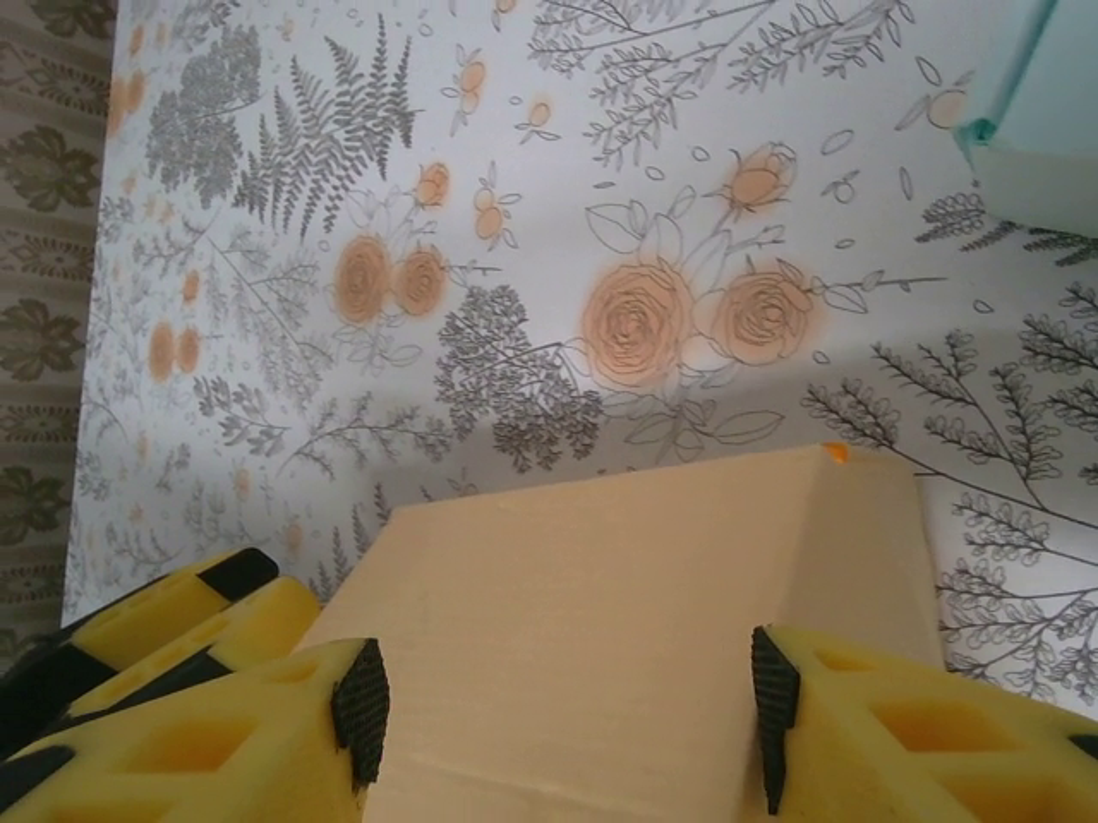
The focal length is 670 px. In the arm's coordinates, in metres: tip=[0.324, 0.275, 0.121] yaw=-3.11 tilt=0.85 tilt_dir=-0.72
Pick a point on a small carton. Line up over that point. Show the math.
Small carton: at (1047, 138)
Spot straight below the gripper: (705, 616)
Error right in the image ≈ 0.058 m
Error up in the image ≈ 0.082 m
Image right, in the arm's axes = (cos(yaw), sin(yaw)) = (cos(-3.11), sin(-3.11)) = (-1.000, -0.032)
Image up, in the arm's axes = (-sin(yaw), cos(yaw)) = (0.032, -1.000)
Move = error right · image right + error up · image up = 0.058 · (-1.000, -0.032) + 0.082 · (0.032, -1.000) = (-0.055, -0.084) m
Goal = tip + move = (0.324, 0.275) + (-0.055, -0.084) = (0.269, 0.191) m
Distance to move = √((-0.055)² + (-0.084)²) = 0.100 m
Already lined up (within 0.02 m)? 0.100 ≥ 0.02, so no
